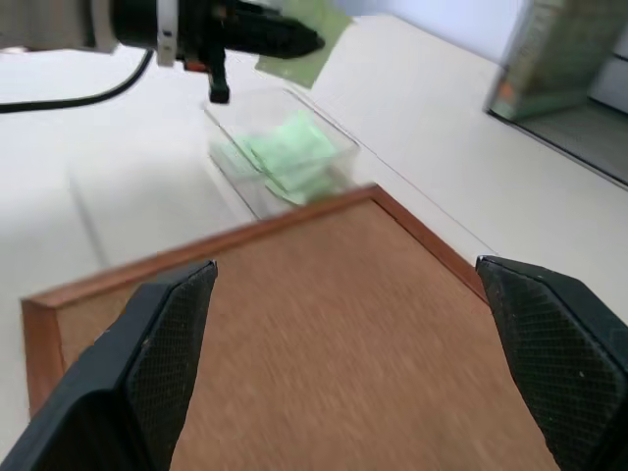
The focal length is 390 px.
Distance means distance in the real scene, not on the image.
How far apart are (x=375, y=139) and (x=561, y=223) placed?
0.21 metres

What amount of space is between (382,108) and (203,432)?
0.45 metres

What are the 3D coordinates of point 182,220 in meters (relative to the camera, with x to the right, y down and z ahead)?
(-0.106, -0.013, 0.320)

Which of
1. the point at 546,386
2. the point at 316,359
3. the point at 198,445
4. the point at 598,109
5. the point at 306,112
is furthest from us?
the point at 598,109

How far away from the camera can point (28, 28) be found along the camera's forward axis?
0.21m

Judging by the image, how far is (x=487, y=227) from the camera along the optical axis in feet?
1.15

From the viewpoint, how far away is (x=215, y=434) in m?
0.19

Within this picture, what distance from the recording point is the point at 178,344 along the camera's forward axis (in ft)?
0.24

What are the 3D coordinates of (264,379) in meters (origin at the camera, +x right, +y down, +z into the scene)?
(-0.025, 0.081, 0.217)

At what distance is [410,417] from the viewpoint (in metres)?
0.21

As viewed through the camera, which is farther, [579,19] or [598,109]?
[598,109]

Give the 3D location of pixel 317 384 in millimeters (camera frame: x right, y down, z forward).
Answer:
(5, 84, 218)

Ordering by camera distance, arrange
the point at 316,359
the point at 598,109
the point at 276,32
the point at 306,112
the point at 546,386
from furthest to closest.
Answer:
1. the point at 598,109
2. the point at 306,112
3. the point at 276,32
4. the point at 316,359
5. the point at 546,386

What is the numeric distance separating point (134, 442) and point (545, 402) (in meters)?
0.07

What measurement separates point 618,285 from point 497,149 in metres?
0.21

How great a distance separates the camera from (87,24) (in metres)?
0.23

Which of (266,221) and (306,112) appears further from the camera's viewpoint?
(306,112)

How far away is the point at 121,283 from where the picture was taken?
0.844ft

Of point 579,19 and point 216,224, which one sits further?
point 579,19

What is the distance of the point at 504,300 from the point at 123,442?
3.24 inches

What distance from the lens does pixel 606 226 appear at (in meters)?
0.36

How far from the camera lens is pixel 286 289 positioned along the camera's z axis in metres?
0.27

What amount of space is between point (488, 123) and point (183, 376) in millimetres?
527
